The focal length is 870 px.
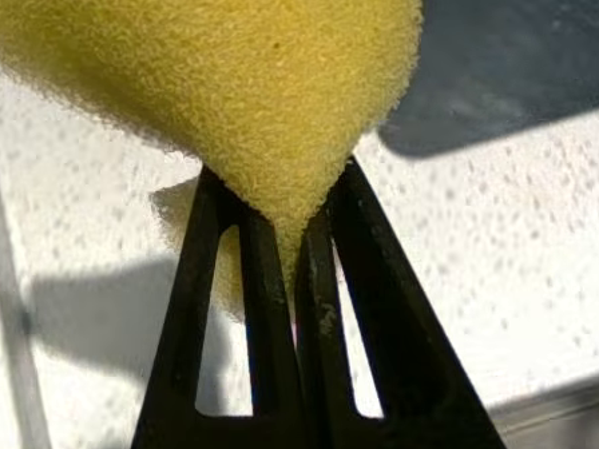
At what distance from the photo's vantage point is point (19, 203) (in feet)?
1.125

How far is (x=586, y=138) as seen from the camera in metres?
0.363

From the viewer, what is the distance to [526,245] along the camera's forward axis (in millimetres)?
346

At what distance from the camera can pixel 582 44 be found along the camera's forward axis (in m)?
0.646

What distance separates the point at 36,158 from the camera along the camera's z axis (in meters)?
0.350
